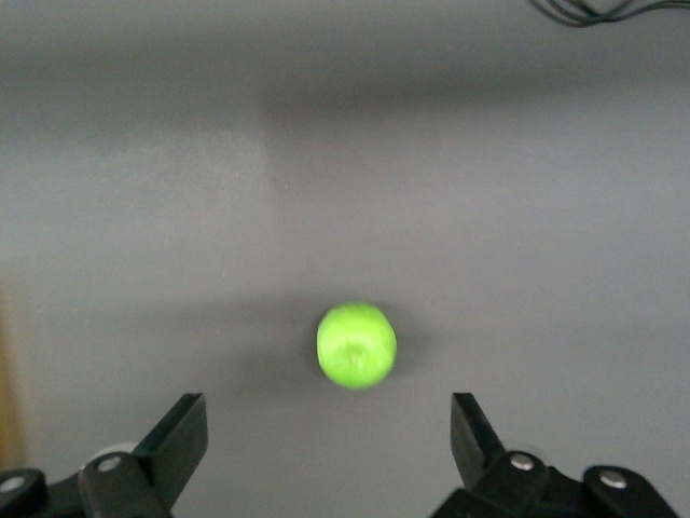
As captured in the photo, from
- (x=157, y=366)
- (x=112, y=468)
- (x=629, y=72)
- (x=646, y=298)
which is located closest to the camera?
(x=112, y=468)

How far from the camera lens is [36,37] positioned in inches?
16.58

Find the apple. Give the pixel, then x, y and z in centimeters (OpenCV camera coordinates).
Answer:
[356, 343], at (0.7, 7.2, 36.1)

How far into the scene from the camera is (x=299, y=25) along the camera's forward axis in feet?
1.304

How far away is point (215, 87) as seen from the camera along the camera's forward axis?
0.412m

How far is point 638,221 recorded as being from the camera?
0.395 metres

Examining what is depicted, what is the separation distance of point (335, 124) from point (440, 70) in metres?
0.111

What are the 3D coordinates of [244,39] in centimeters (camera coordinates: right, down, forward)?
(-10.1, -21.6, 40.4)

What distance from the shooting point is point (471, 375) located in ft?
1.409

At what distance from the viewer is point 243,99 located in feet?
1.350

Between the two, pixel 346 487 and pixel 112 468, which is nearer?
pixel 112 468

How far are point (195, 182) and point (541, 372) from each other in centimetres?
40.3

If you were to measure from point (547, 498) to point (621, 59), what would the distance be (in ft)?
1.381

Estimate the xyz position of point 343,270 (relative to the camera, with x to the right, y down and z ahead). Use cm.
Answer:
(-0.5, 1.0, 42.6)

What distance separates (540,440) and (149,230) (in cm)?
46.6

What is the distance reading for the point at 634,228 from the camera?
396mm

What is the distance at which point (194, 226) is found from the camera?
1.421ft

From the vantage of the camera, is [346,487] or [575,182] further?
[346,487]
